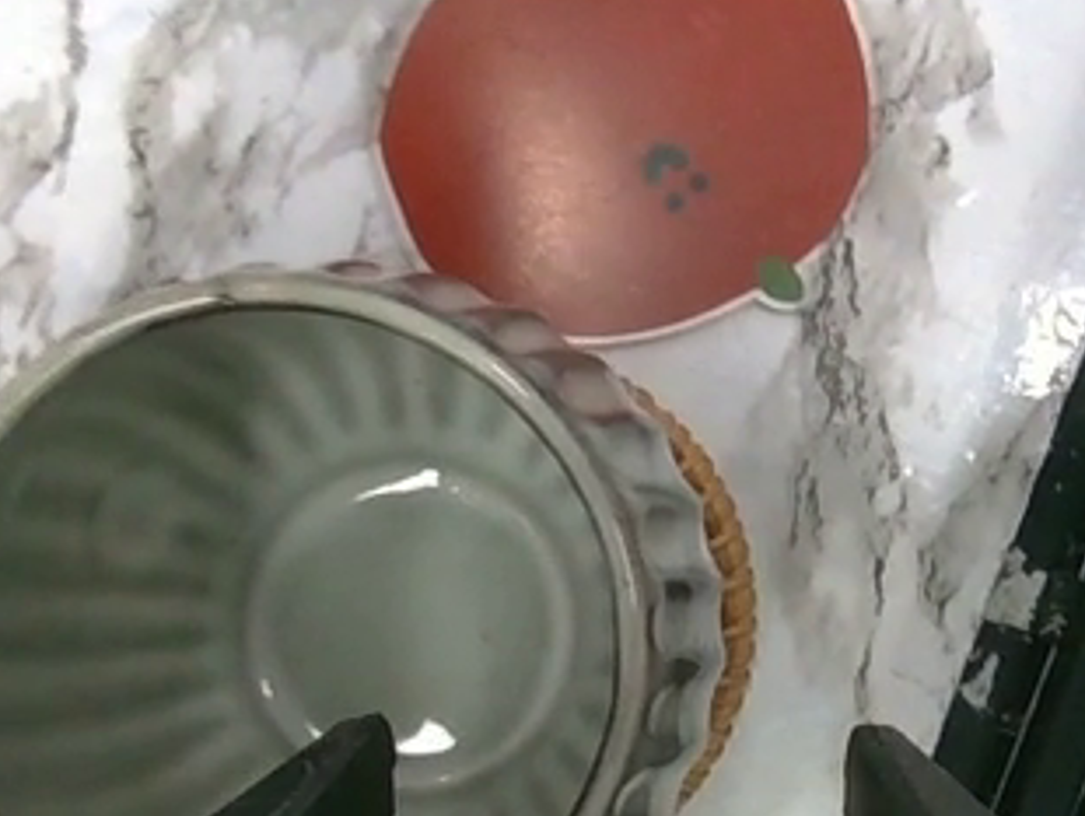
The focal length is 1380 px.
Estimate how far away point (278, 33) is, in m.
0.240
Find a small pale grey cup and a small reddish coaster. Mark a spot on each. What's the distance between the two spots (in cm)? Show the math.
Small pale grey cup: pixel (267, 509), depth ≈ 22.8 cm
Small reddish coaster: pixel (624, 124), depth ≈ 24.0 cm
Difference in the image plane ≈ 9.0 cm
Depth difference = 24.0 − 22.8 = 1.2 cm
Total distance = √(difference in the image plane² + depth difference²) = √(9.0² + 1.2²) = 9.1 cm
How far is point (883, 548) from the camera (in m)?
0.242
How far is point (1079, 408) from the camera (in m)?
0.242
